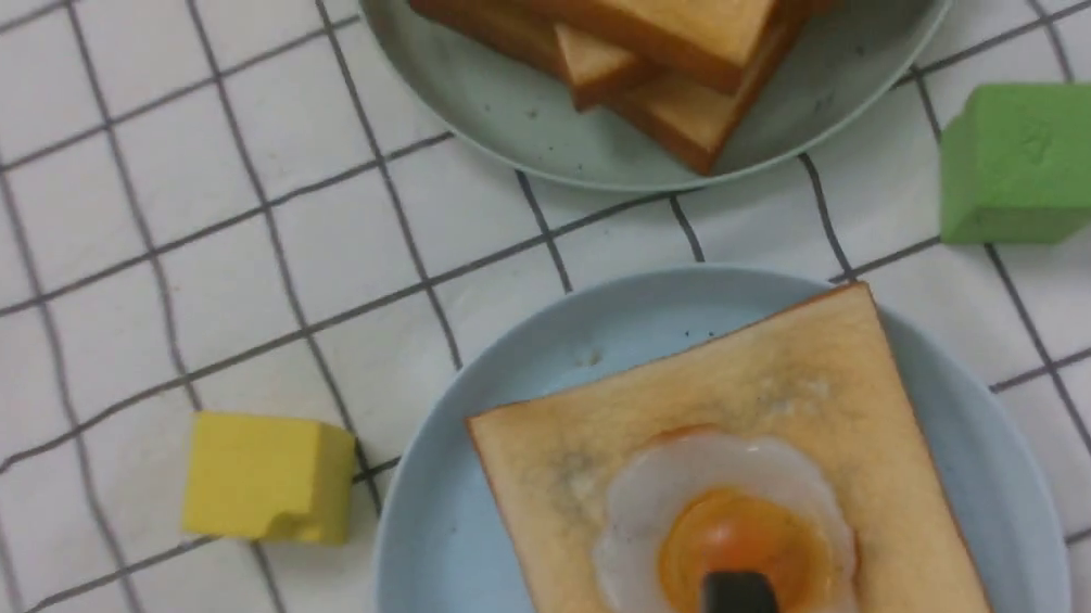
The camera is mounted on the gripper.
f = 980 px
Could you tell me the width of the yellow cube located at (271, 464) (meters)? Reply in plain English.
The estimated width of the yellow cube located at (271, 464) is 0.044 meters.
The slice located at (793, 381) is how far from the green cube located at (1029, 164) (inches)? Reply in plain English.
In the real scene, the green cube located at (1029, 164) and the slice located at (793, 381) are separated by 3.2 inches, point to point.
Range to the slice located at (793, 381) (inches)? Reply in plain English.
From the lens, the slice located at (793, 381) is about 10.1 inches away.
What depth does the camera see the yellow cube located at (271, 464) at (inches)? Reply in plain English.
From the viewpoint of this photo, the yellow cube located at (271, 464) is 10.4 inches away.
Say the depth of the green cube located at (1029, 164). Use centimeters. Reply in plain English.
The camera is separated from the green cube located at (1029, 164) by 25.2 centimeters.
